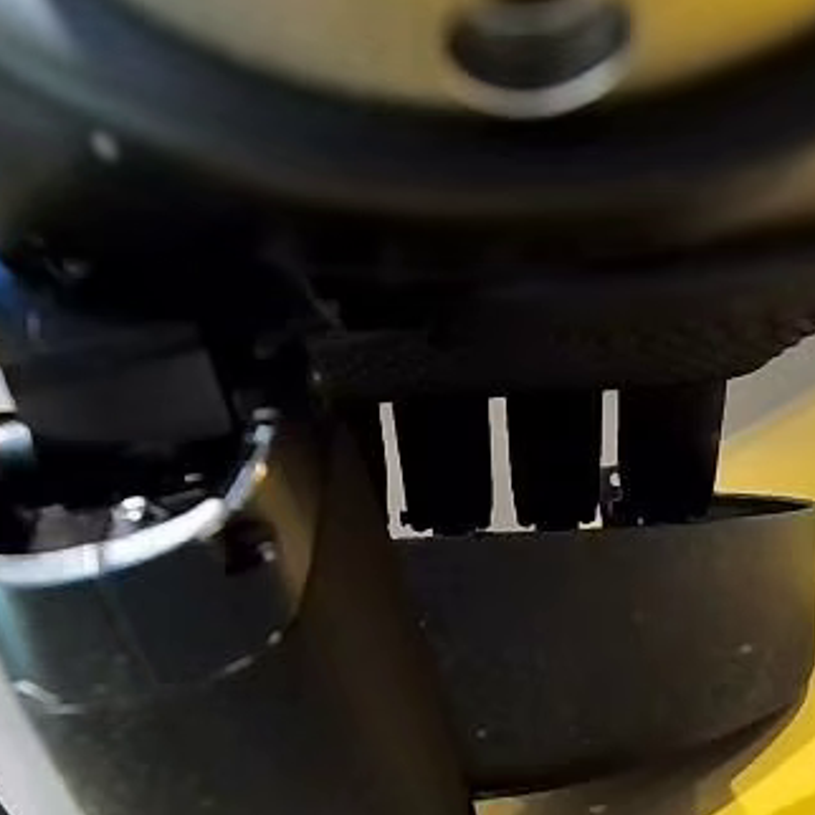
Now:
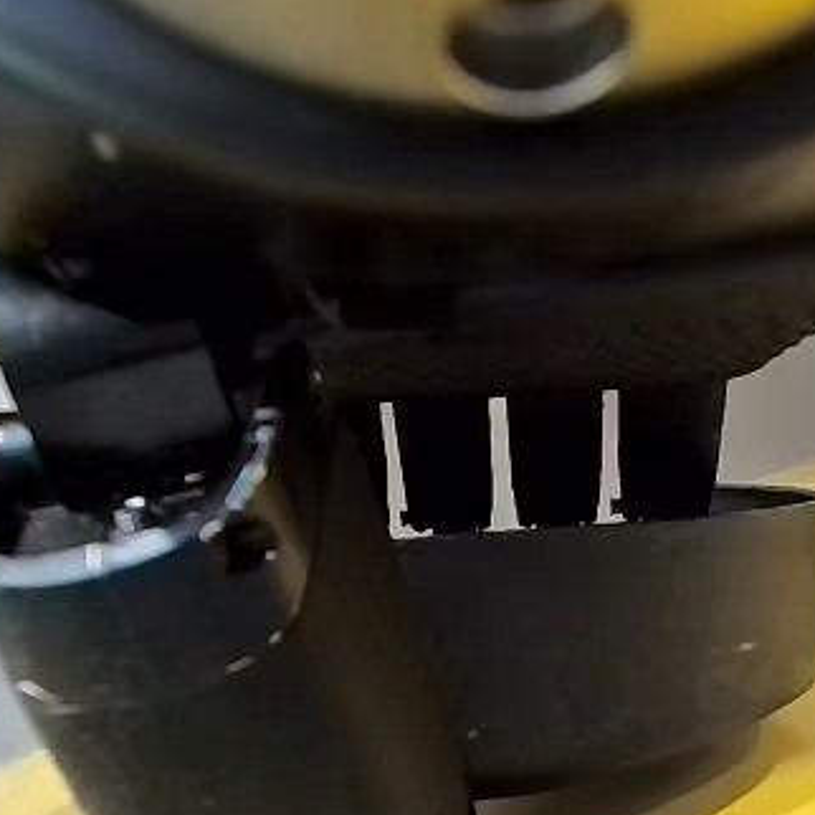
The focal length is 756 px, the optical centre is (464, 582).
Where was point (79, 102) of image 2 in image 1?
on the gripper
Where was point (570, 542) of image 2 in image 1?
on the gripper
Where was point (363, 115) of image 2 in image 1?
on the gripper
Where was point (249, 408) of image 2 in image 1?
on the gripper
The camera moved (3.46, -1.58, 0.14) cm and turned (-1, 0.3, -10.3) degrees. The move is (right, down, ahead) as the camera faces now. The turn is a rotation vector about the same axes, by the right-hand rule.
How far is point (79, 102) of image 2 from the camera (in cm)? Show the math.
Match in image 1: it moves with the camera, so can't triangulate
Estimated depth ≈ 4.4 cm
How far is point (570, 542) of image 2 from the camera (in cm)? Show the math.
Match in image 1: it moves with the camera, so can't triangulate
Estimated depth ≈ 9.3 cm
